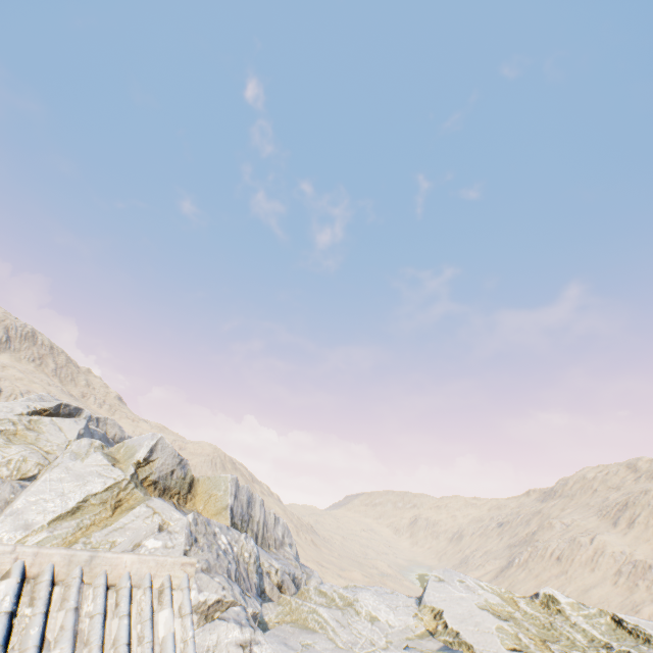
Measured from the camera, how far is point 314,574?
2561cm

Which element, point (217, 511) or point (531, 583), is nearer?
point (217, 511)

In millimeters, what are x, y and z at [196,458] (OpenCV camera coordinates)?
(-27940, 28379, 70125)

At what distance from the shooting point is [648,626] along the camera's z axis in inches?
456

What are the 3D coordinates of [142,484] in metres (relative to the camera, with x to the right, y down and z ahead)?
(-11.72, 10.03, 20.78)

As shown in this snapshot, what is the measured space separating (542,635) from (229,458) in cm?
7323

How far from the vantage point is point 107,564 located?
8.20 feet

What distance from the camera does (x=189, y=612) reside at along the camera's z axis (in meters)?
2.70

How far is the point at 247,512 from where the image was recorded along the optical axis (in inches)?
983

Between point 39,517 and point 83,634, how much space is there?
2144 cm

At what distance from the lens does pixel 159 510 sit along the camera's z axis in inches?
727

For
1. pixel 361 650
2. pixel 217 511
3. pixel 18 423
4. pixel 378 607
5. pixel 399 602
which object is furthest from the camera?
pixel 18 423

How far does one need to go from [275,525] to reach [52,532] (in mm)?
17831

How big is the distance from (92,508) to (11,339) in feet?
285

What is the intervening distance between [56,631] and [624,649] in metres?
17.4

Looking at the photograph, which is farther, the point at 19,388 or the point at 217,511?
the point at 19,388

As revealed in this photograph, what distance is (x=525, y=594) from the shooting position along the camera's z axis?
53719 mm

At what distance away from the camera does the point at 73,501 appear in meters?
18.1

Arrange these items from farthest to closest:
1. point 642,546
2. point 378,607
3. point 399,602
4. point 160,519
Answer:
point 642,546 → point 160,519 → point 399,602 → point 378,607

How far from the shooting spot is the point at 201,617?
1141 cm

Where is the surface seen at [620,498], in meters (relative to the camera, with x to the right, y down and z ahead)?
(71.11, 41.53, 78.88)

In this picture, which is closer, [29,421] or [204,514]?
[204,514]

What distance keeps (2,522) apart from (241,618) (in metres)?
14.6
